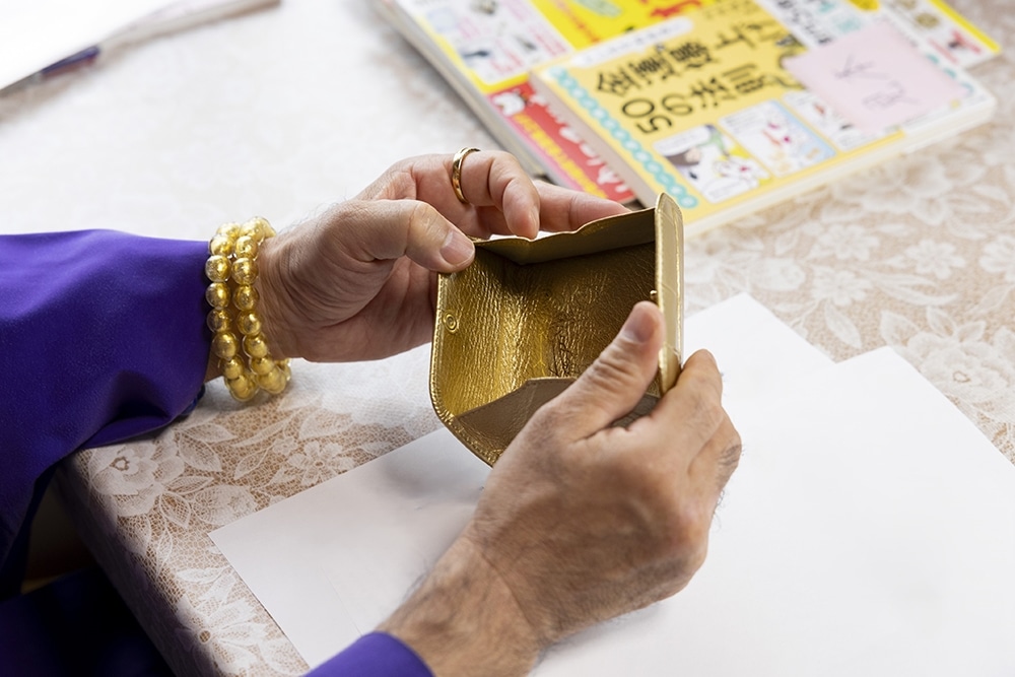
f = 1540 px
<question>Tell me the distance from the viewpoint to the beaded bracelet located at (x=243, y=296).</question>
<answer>63.9 centimetres.</answer>
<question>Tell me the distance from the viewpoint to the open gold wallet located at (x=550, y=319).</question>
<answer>61.5 centimetres.</answer>
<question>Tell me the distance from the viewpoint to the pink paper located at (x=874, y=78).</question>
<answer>79.2 centimetres.</answer>
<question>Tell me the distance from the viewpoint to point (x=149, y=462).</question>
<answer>62.6 centimetres.</answer>
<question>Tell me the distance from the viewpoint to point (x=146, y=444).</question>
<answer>63.3 centimetres.</answer>
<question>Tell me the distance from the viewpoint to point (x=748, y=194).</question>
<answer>73.5 centimetres.</answer>
